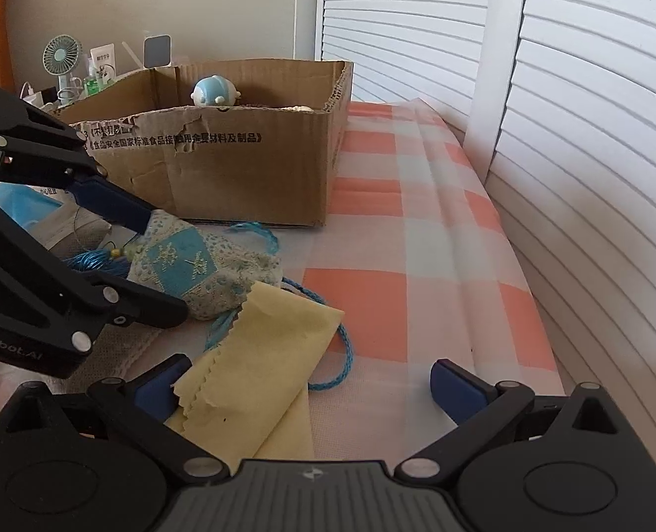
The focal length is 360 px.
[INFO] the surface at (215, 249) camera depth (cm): 17.1
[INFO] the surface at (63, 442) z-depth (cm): 5.0
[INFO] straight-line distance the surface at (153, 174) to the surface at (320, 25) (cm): 90.3
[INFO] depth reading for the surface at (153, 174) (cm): 21.0
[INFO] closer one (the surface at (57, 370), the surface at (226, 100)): surface at (57, 370)
